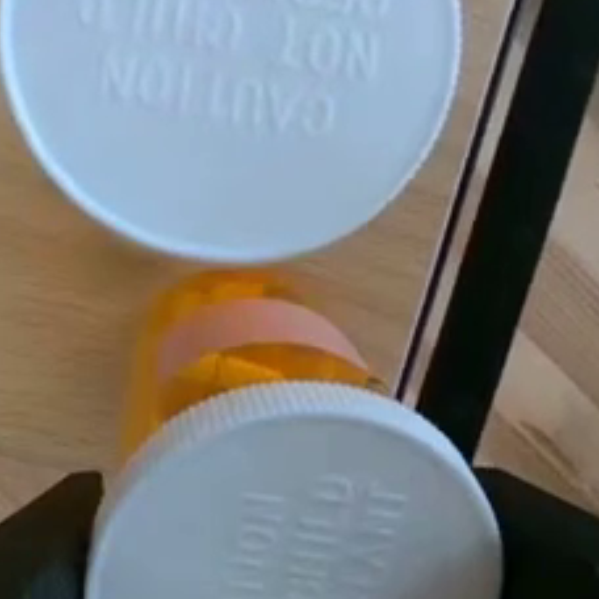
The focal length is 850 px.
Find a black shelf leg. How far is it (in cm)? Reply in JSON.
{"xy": [513, 174], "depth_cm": 12.4}
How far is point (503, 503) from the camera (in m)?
0.093
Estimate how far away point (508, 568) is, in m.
0.091
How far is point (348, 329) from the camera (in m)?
0.148
